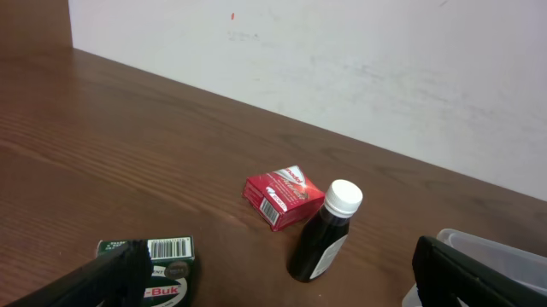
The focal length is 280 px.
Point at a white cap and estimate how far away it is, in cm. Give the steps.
Location: (344, 197)
Edges: (334, 215), (351, 182)
Apparent span = √((351 − 334)² + (215 − 182)²) = 37 px
Real span ≈ 3.3 cm
Depth = focal length × real span ÷ apparent span = 280 × 3.3 ÷ 37 = 25.0 cm
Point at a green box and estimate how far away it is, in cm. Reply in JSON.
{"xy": [167, 261], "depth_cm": 20.0}
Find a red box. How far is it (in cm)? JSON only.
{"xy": [282, 198], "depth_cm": 32.9}
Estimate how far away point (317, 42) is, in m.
0.554
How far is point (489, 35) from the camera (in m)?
0.492
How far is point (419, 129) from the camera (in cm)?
59.5
